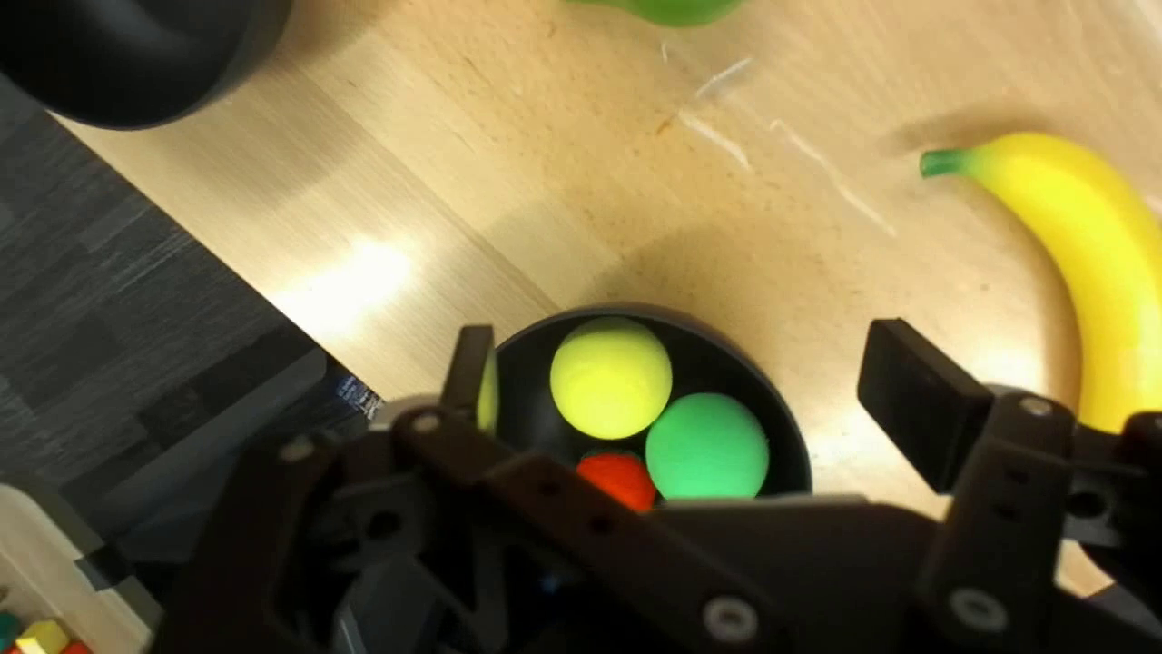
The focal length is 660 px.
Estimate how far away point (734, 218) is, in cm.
32.1
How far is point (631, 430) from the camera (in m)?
0.31
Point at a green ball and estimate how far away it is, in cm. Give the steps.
Position in the image: (709, 447)
Endpoints: (645, 447), (768, 444)
Apparent size = sqrt((768 - 645)**2 + (447 - 444)**2) = 123 px
True size ~ 5.8 cm
Distance = focal length * true size / apparent size = 660 * 5.8 / 123 = 31.1 cm
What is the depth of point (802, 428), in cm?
35.2
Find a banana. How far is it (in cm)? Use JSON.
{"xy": [1089, 263], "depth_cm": 26.6}
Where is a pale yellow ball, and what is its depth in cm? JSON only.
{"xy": [611, 379], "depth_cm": 30.0}
